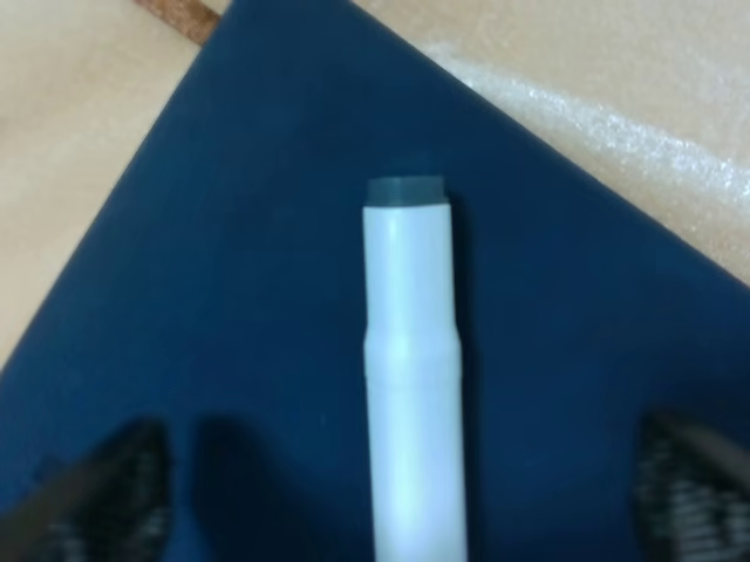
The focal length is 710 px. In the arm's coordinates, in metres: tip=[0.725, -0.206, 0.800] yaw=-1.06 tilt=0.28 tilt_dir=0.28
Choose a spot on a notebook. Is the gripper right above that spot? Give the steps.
Notebook: pixel (236, 293)
Where the gripper would land: (382, 428)
Error right in the picture ≈ -0.029 m
Error up in the picture ≈ 0.024 m
Picture right, in the arm's axes = (cos(yaw), sin(yaw)) = (cos(-1.06), sin(-1.06)) = (0.489, -0.872)
Picture up, in the arm's axes = (-sin(yaw), cos(yaw)) = (0.872, 0.489)
Move = error right * picture right + error up * picture up = -0.029 * (0.489, -0.872) + 0.024 * (0.872, 0.489) = (0.007, 0.037) m
Goal = tip + move = (0.725, -0.206) + (0.007, 0.037) = (0.732, -0.169) m
Distance to move = sqrt(0.007^2 + 0.037^2) = 0.038 m
Lined up (within 0.02 m)? 0.038 >= 0.02, so no
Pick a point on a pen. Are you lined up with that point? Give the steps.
Pen: pixel (409, 375)
Where the gripper would land: (382, 428)
Error right in the picture ≈ 0.006 m
Error up in the picture ≈ 0.010 m
Picture right, in the arm's axes = (cos(yaw), sin(yaw)) = (cos(-1.06), sin(-1.06)) = (0.489, -0.872)
Picture up, in the arm's axes = (-sin(yaw), cos(yaw)) = (0.872, 0.489)
Move = error right * picture right + error up * picture up = 0.006 * (0.489, -0.872) + 0.010 * (0.872, 0.489) = (0.012, 0.000) m
Goal = tip + move = (0.725, -0.206) + (0.012, 0.000) = (0.737, -0.206) m
Distance to move = sqrt(0.012^2 + 0.000^2) = 0.012 m
Lined up (within 0.02 m)? 0.012 < 0.02, so yes
